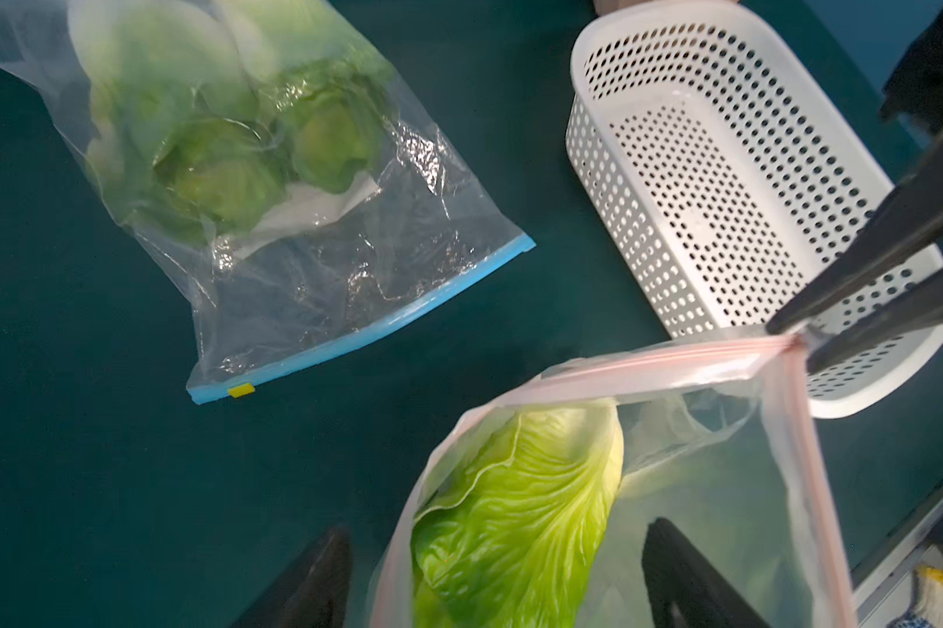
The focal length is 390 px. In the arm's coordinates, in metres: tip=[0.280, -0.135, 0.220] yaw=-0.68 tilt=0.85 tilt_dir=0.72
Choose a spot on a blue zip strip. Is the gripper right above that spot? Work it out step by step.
Blue zip strip: at (377, 330)
Where the gripper would land: (442, 489)
Gap right in the picture ~ -0.051 m
Gap up in the picture ~ 0.095 m
Picture right, in the arm's axes = (cos(yaw), sin(yaw)) = (cos(-0.68), sin(-0.68)) = (0.778, -0.629)
Picture up, in the arm's axes = (-sin(yaw), cos(yaw)) = (0.629, 0.778)
Move = gap right * picture right + gap up * picture up = -0.051 * (0.778, -0.629) + 0.095 * (0.629, 0.778) = (0.020, 0.106) m
Goal = tip + move = (0.280, -0.135) + (0.020, 0.106) = (0.300, -0.029) m
Distance to move = sqrt(0.020**2 + 0.106**2) = 0.108 m
Lined up (within 0.02 m)? 0.108 >= 0.02, so no
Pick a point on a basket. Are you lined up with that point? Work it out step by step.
Basket: at (734, 182)
Where the gripper would land: (442, 489)
Gap right in the picture ~ 0.296 m
Gap up in the picture ~ 0.279 m
Picture right, in the arm's axes = (cos(yaw), sin(yaw)) = (cos(-0.68), sin(-0.68)) = (0.778, -0.629)
Picture up, in the arm's axes = (-sin(yaw), cos(yaw)) = (0.629, 0.778)
Move = gap right * picture right + gap up * picture up = 0.296 * (0.778, -0.629) + 0.279 * (0.629, 0.778) = (0.406, 0.031) m
Goal = tip + move = (0.280, -0.135) + (0.406, 0.031) = (0.686, -0.104) m
Distance to move = sqrt(0.406**2 + 0.031**2) = 0.407 m
Lined up (within 0.02 m)? 0.407 >= 0.02, so no
